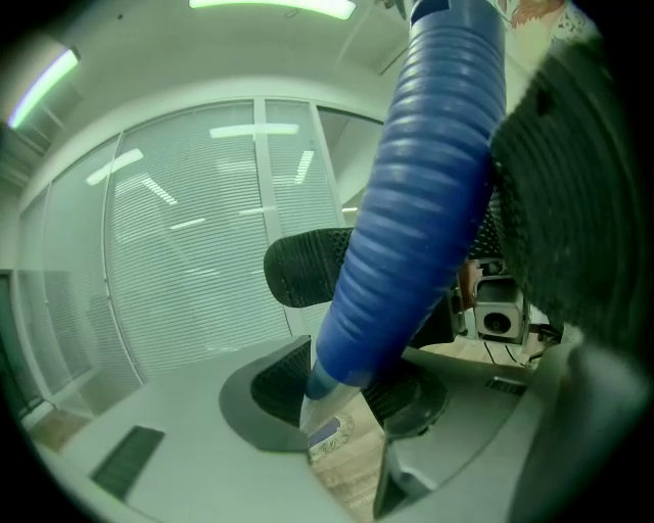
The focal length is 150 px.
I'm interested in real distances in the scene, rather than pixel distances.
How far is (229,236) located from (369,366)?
984mm

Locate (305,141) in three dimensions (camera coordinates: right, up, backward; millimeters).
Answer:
(-189, 915, -998)

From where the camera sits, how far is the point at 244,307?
821 millimetres

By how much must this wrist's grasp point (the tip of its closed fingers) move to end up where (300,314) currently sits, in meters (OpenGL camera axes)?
(-0.190, -0.284, -0.827)

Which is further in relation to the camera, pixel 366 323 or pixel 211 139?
pixel 211 139

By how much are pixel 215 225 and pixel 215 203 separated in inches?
5.39

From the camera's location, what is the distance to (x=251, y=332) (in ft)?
2.706

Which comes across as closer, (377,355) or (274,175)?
(377,355)

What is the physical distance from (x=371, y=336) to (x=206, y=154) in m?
1.312

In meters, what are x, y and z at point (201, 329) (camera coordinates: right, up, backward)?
(-0.759, -0.408, -0.715)

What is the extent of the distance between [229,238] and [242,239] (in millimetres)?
80

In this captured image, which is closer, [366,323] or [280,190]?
[366,323]

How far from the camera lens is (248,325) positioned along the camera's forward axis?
2.694ft

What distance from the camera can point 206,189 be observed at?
75.5 centimetres

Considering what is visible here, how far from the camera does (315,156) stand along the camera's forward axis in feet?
3.366

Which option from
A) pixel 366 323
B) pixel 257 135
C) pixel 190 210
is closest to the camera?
pixel 366 323

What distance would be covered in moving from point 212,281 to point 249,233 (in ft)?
1.186

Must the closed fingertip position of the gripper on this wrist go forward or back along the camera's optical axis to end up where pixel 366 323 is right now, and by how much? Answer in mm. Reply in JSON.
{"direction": "back", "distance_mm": 53}

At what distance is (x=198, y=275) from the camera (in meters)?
0.734

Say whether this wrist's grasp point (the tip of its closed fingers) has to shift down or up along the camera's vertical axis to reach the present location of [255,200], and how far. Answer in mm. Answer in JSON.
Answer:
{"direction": "up", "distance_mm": 429}

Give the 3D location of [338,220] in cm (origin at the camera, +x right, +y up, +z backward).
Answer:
(6.4, 29.0, -107.0)

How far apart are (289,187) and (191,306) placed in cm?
96.5

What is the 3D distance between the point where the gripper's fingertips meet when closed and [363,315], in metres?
0.062

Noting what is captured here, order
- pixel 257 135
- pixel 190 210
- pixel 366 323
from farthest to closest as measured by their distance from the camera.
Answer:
pixel 257 135, pixel 190 210, pixel 366 323

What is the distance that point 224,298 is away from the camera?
2.566 ft

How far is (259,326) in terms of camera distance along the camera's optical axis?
2.763 ft

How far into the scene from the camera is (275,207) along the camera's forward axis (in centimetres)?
91.0
